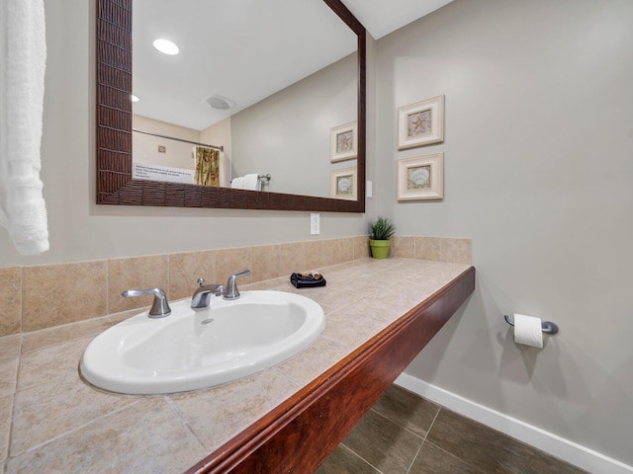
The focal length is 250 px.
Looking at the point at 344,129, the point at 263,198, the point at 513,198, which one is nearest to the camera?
the point at 263,198

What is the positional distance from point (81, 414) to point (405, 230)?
5.25ft

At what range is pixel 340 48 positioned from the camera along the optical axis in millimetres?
1444

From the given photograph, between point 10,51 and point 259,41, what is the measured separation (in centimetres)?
96

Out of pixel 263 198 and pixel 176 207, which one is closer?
pixel 176 207

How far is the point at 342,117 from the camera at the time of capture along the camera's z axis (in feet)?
4.87

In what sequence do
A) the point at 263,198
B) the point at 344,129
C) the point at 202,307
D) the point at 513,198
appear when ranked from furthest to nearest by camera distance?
the point at 344,129 → the point at 513,198 → the point at 263,198 → the point at 202,307

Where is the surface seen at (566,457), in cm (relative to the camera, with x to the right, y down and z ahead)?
(112, 99, 112)

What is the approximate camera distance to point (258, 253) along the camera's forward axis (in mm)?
991

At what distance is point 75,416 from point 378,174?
1.71 m

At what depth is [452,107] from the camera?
1.42m

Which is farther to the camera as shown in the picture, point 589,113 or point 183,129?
point 589,113

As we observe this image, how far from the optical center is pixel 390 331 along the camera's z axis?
59 centimetres

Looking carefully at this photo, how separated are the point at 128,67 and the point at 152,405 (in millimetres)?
826

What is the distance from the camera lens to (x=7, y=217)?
287 millimetres

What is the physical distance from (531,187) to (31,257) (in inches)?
71.7

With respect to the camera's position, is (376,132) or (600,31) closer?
(600,31)

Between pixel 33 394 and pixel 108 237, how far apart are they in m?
0.41

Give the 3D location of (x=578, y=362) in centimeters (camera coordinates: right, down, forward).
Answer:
(117, 56, 112)

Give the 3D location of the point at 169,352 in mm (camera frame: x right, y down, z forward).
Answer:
(-351, 275, 596)

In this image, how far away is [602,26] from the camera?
1.04m

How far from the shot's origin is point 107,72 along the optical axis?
651mm

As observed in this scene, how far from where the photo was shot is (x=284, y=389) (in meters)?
0.38
